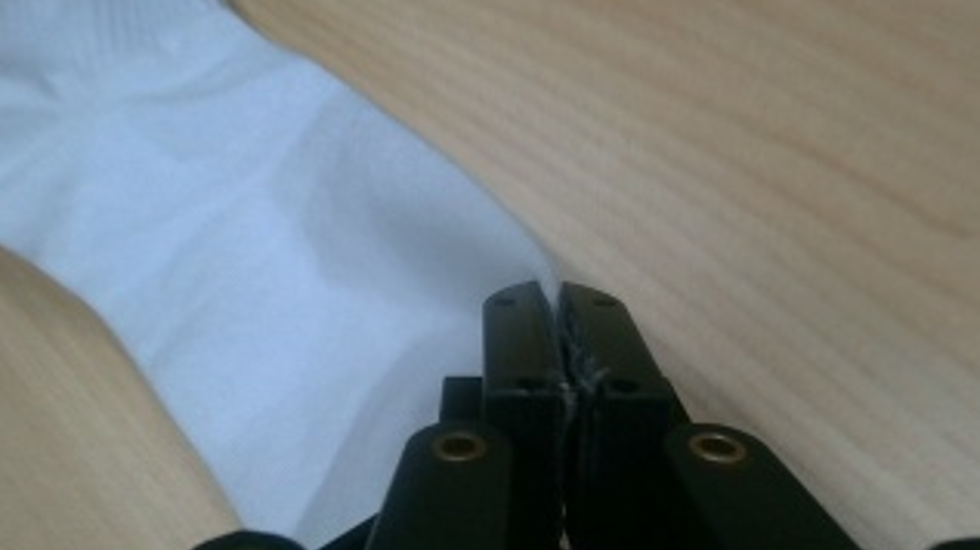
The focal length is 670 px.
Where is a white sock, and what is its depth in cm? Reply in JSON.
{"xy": [282, 248], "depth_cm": 16.9}
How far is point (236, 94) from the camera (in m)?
0.188
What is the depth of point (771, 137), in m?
0.172
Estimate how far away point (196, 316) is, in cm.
16.7
